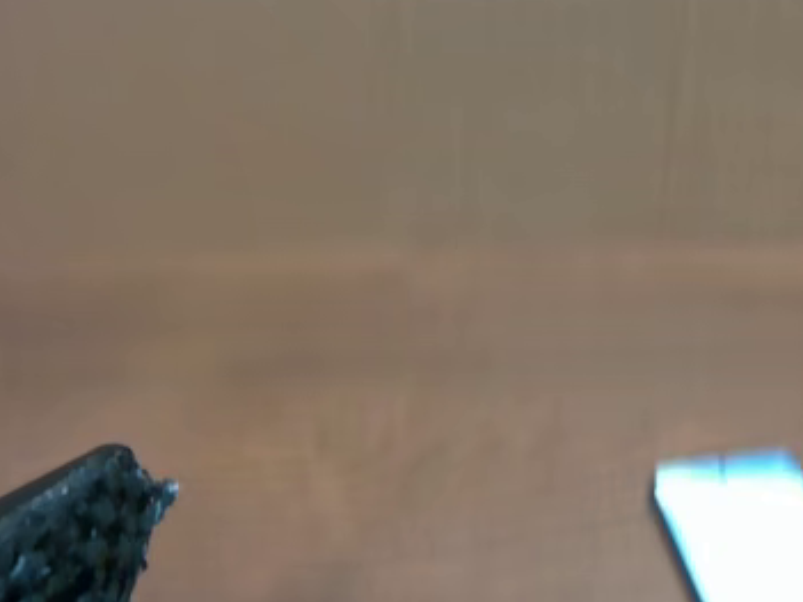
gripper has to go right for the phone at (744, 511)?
yes
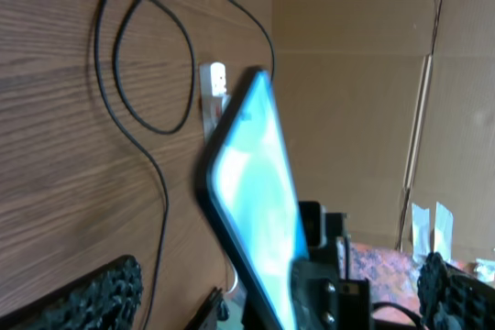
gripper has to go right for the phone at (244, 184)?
no
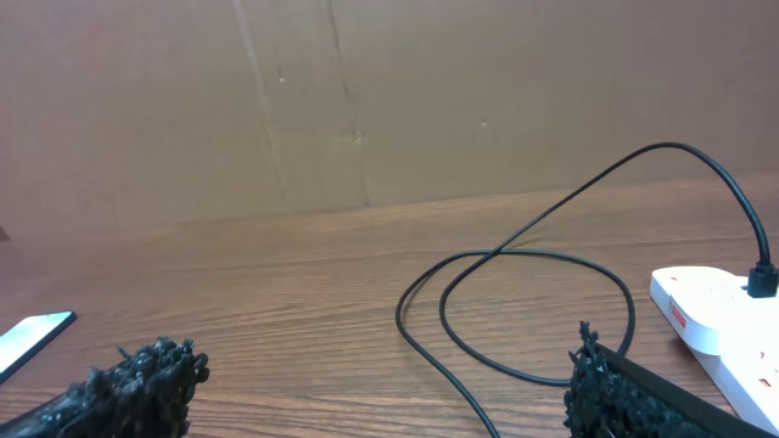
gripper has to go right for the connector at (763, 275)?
yes
